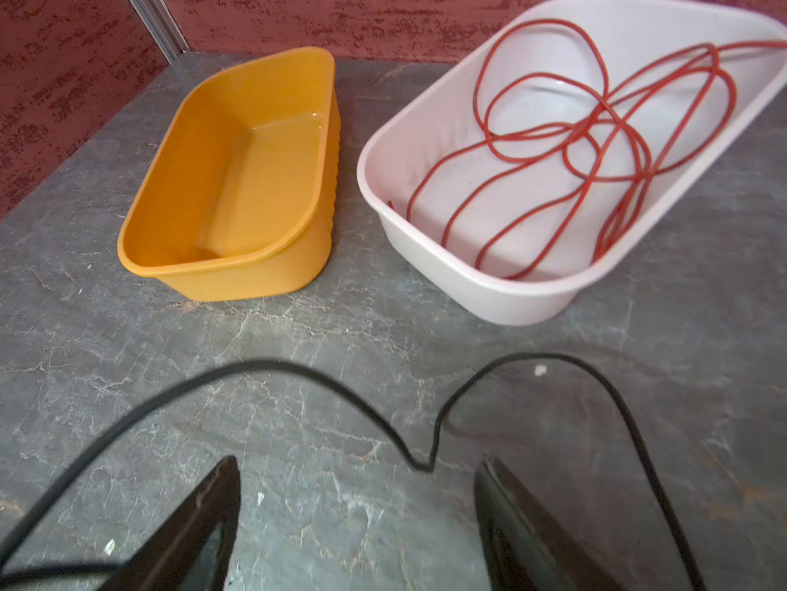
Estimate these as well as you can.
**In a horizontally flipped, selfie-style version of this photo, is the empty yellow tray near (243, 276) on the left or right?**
right

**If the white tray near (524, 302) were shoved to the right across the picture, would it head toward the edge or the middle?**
the edge

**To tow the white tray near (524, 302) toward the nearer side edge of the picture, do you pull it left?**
no

